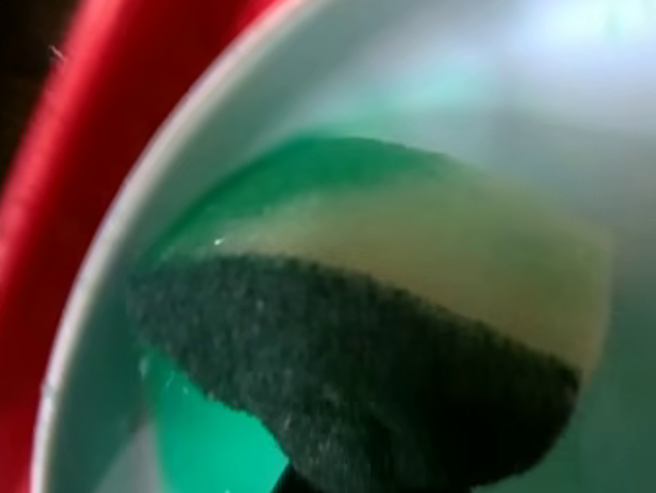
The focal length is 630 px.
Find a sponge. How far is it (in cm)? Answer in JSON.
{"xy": [367, 292], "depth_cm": 6.9}
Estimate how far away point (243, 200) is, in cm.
7.8
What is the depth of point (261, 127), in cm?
8.2
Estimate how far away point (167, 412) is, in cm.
8.8
